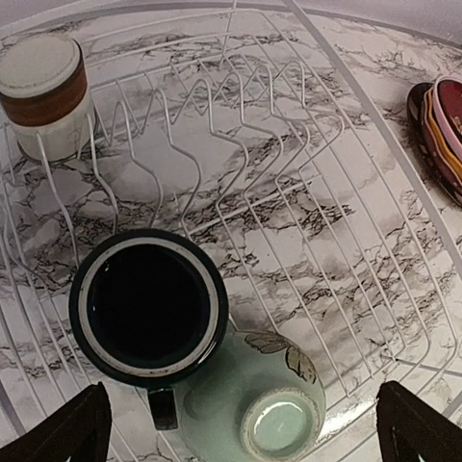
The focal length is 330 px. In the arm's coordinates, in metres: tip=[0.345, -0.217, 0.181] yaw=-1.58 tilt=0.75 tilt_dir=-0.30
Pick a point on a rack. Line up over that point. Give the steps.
Rack: at (239, 140)
Where the gripper would land: (198, 368)
Offset right in the image ≈ 0.043 m
Offset up in the image ≈ 0.210 m
Image right, in the arm's axes = (cos(yaw), sin(yaw)) = (cos(-1.58), sin(-1.58)) = (-0.009, -1.000)
Image up, in the arm's axes = (-sin(yaw), cos(yaw)) = (1.000, -0.009)
Move = offset right × image right + offset up × image up = 0.043 × (-0.009, -1.000) + 0.210 × (1.000, -0.009) = (0.210, -0.045) m
Goal = tip + move = (0.345, -0.217) + (0.210, -0.045) = (0.555, -0.262) m
Distance to move = √(0.210² + (-0.045)²) = 0.215 m
Lined up before the move (within 0.02 m)? 0.215 ≥ 0.02, so no
